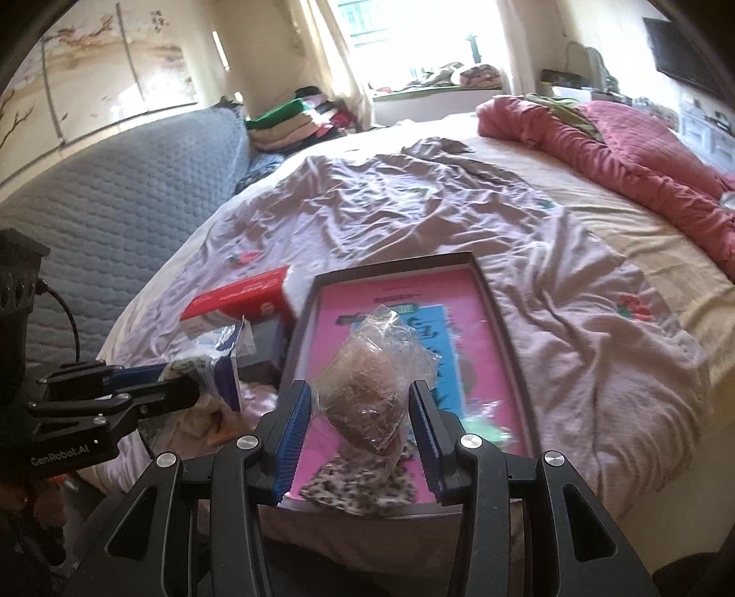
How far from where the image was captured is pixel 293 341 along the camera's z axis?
31.2 cm

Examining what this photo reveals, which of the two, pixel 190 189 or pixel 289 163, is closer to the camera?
pixel 190 189

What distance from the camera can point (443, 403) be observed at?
0.247m

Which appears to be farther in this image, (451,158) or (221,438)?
(451,158)

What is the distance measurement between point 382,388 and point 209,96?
95.39 inches

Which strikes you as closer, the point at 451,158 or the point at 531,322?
the point at 531,322

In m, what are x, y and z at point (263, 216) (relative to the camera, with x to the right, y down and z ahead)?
(-0.268, -0.267, 0.705)

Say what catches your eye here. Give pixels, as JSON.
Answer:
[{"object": "clear crinkled bag", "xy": [372, 381]}]

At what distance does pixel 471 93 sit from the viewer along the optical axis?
2093 millimetres

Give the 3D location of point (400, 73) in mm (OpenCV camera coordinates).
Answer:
(462, -2896, 2473)

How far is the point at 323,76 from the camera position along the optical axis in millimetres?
1953

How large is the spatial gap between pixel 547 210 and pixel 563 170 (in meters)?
0.368

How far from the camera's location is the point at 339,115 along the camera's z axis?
2.003 metres

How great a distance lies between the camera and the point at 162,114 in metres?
0.990

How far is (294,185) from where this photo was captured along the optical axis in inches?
28.82

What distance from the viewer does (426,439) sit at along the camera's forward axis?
0.282 feet

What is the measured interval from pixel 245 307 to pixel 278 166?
1404 millimetres

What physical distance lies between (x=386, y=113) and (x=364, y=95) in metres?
0.419
